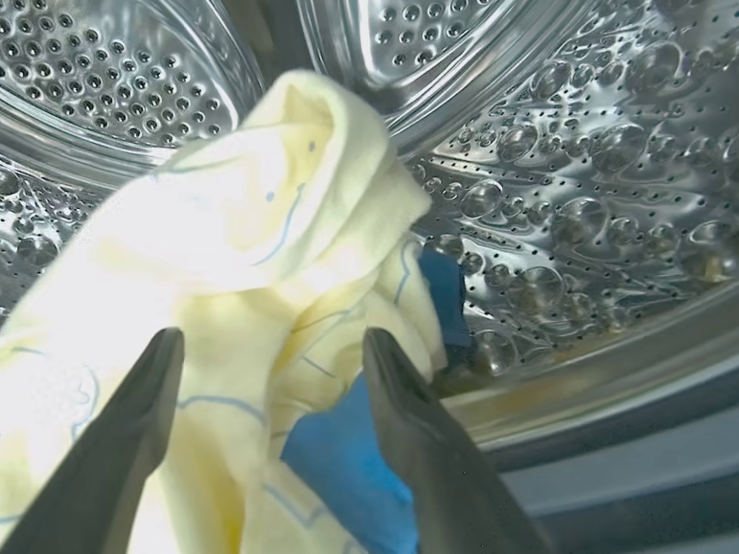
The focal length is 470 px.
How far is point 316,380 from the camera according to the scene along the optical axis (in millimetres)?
127

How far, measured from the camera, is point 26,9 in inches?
9.74

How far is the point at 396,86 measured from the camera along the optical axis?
31.4 centimetres

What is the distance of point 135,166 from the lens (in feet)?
1.053

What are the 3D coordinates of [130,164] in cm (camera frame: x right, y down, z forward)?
(-17.3, -8.3, 31.9)

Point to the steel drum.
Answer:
[621,178]

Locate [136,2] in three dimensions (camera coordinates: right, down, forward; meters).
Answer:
(-0.140, -0.168, 0.262)

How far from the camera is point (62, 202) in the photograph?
0.941ft

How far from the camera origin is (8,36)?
0.252 metres

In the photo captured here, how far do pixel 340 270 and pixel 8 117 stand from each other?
29.1 cm

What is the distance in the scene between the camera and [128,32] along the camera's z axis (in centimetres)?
27.3

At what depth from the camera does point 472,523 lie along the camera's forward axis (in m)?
0.067

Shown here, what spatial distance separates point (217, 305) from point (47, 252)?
0.220m

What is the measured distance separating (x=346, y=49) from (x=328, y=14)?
24mm

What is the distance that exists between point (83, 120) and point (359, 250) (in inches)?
10.85
